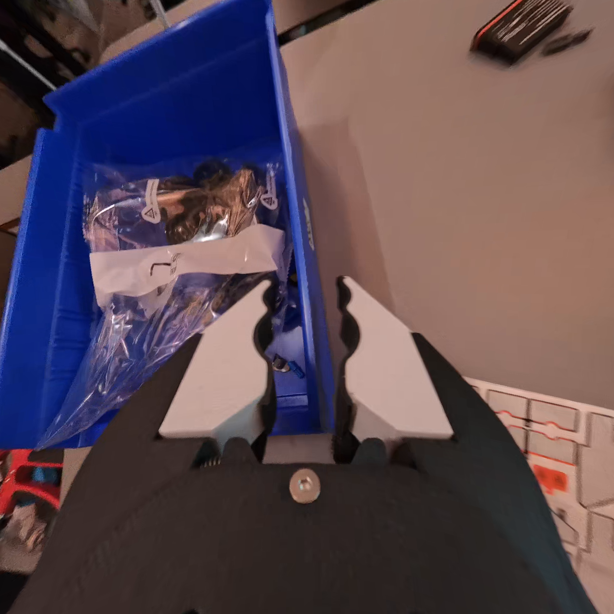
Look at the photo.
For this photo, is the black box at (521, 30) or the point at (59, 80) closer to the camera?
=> black box at (521, 30)
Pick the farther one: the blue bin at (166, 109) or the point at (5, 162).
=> point at (5, 162)
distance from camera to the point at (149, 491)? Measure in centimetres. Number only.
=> 5.2
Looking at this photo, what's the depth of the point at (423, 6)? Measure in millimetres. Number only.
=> 255
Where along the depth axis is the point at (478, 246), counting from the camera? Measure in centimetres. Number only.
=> 19.4
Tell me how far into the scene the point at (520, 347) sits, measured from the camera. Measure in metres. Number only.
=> 0.173
